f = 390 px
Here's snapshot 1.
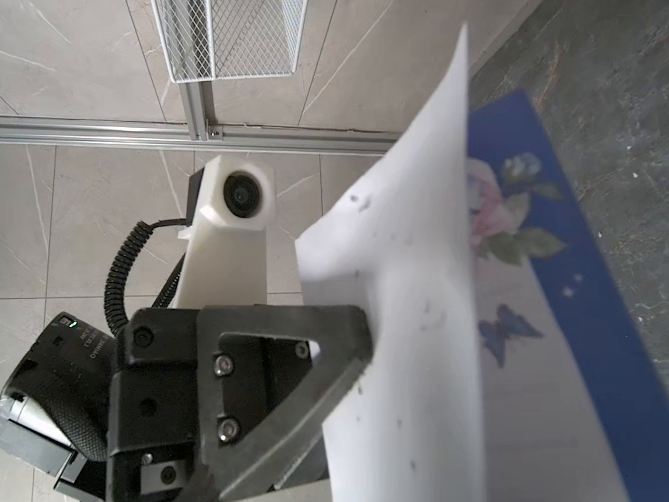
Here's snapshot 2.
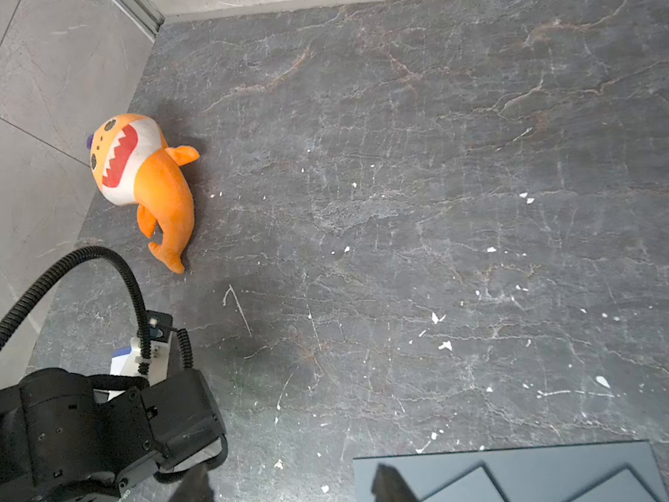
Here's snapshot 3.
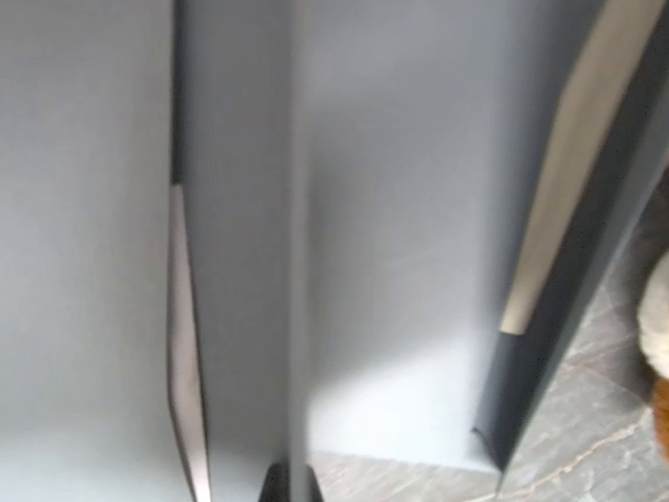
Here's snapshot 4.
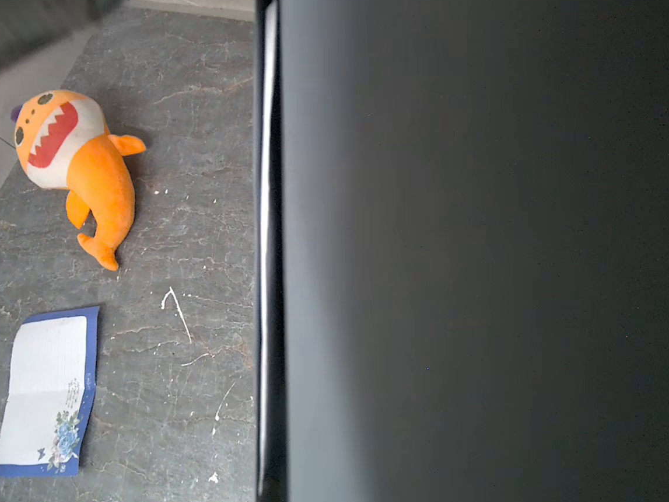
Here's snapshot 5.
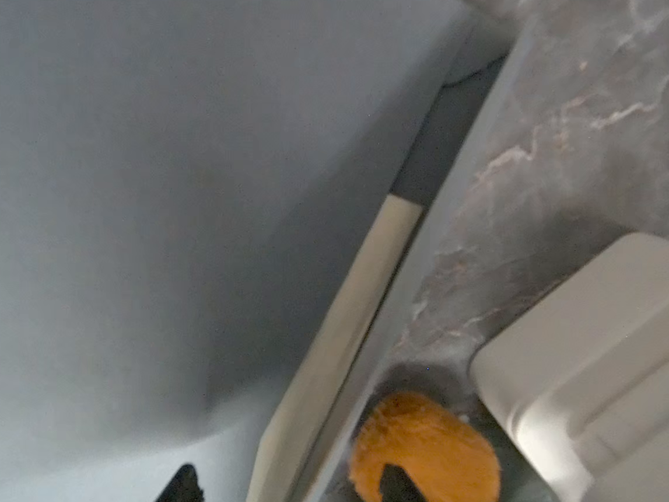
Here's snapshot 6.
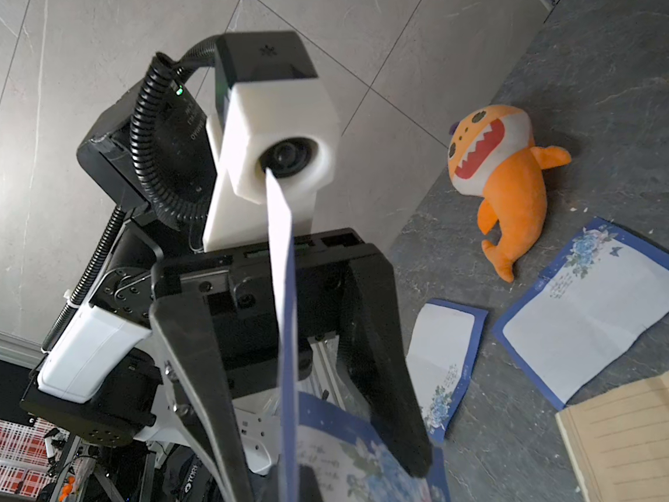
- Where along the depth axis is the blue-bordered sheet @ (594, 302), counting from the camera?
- Roughly 0.437m.
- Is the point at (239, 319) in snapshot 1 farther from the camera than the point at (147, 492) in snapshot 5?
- Yes.
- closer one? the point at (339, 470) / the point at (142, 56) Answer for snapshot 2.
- The point at (339, 470).
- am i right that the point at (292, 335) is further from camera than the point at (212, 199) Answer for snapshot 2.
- No.
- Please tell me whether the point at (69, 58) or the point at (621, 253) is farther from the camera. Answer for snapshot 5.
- The point at (621, 253).
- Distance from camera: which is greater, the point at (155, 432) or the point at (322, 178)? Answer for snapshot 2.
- The point at (322, 178).
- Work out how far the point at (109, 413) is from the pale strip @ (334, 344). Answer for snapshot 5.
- Roughly 0.060m.
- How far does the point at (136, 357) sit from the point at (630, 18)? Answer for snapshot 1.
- Roughly 0.462m.
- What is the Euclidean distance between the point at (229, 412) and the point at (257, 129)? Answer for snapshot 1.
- Roughly 0.668m.
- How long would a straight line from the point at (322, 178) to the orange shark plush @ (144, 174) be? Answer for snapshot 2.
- Roughly 0.229m.
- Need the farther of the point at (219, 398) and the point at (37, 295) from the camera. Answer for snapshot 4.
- The point at (37, 295).
